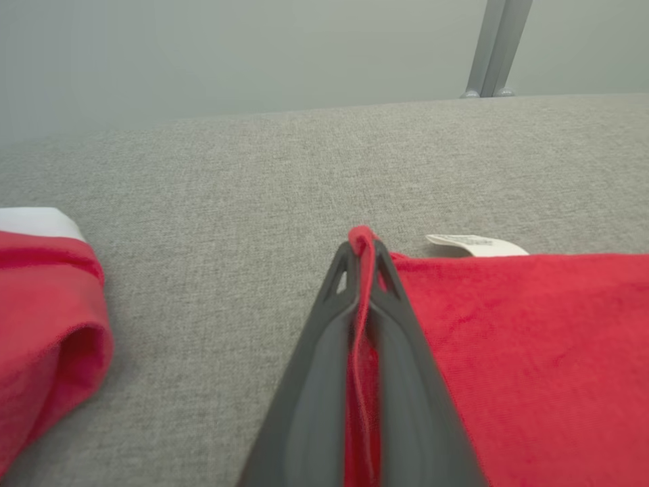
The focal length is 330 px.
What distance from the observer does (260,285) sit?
0.136 metres

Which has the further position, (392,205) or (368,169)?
(368,169)

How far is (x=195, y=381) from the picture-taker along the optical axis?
0.112 meters

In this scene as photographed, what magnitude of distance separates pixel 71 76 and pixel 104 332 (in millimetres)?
546

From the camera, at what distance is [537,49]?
0.496 meters

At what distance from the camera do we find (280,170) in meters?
0.191

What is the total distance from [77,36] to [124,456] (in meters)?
0.548

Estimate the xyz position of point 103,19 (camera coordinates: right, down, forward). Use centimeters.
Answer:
(-28.8, -29.2, 42.3)

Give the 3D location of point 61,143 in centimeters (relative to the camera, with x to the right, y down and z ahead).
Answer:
(-19.3, -7.3, 24.5)

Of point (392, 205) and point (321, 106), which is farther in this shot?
point (321, 106)

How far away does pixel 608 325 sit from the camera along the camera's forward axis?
0.111 metres

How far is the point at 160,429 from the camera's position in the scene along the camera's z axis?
0.337 feet

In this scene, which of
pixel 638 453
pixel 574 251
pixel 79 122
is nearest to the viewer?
pixel 638 453

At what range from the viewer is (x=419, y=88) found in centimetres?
52.8

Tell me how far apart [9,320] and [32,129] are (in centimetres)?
60.5

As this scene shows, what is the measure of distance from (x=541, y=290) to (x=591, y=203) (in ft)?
0.248

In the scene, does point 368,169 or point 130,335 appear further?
point 368,169

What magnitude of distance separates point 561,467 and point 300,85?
21.07 inches

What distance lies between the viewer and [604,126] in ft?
0.714

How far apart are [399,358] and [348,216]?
0.329ft

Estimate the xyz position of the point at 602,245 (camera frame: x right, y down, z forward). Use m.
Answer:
(0.126, 0.001, 0.139)

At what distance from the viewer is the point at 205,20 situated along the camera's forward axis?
43.5 cm

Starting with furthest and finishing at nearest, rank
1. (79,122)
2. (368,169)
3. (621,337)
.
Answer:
(79,122)
(368,169)
(621,337)
